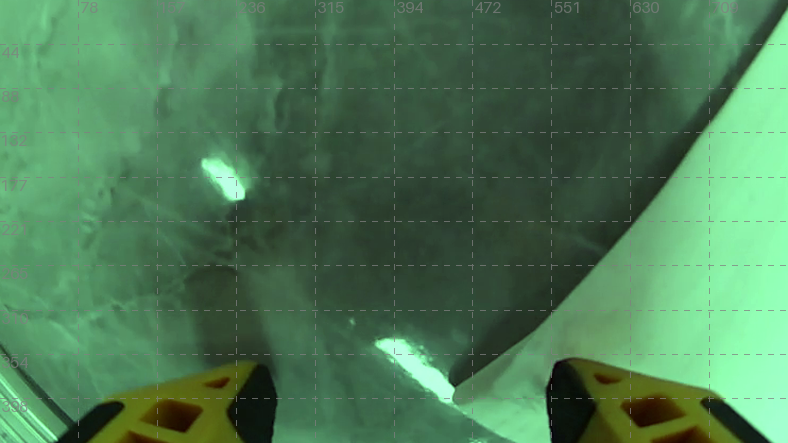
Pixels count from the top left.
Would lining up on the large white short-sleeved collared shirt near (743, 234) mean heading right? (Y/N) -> Y
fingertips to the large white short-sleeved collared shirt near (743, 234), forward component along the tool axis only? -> 1.7 cm
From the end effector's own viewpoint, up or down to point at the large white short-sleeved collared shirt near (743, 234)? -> up
